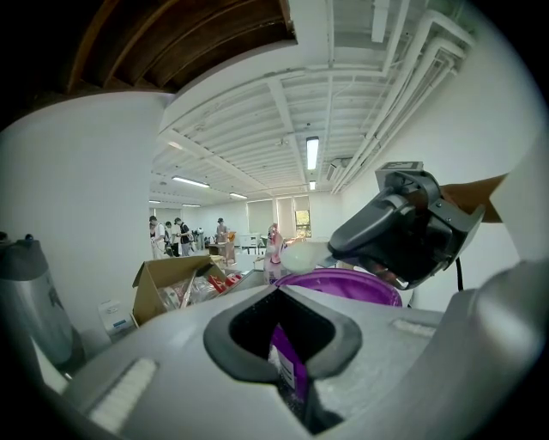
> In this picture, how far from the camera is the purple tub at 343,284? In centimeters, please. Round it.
Close to 20 centimeters.
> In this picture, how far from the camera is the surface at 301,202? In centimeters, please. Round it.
Close to 440 centimeters.
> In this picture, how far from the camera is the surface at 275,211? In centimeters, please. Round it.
Close to 441 centimeters.
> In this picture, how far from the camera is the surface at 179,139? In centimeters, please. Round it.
Close to 158 centimeters.
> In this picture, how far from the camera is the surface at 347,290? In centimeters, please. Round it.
Close to 19 centimeters.
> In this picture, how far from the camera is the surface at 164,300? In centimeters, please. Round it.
Close to 50 centimeters.
